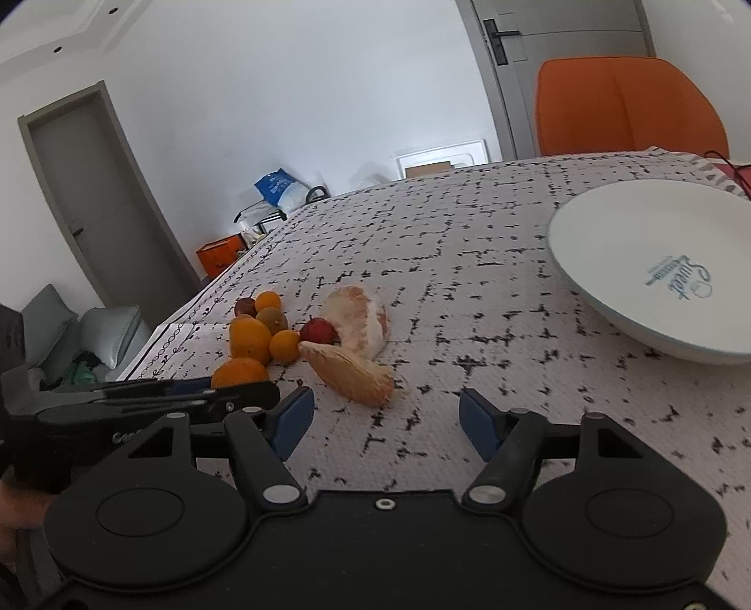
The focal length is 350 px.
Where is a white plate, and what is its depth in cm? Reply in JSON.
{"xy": [658, 255], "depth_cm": 19.8}
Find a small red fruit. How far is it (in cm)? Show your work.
Position in the image: (319, 331)
Edges: (302, 327), (335, 333)
Apparent span = √((335 − 302)² + (333 − 327)²) = 34 px
Actual span ≈ 2.4 cm
Depth = focal length × actual span ÷ apparent span = 350 × 2.4 ÷ 34 = 24.7 cm
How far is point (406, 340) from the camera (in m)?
0.230
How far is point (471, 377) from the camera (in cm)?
18.7
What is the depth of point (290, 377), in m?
0.239
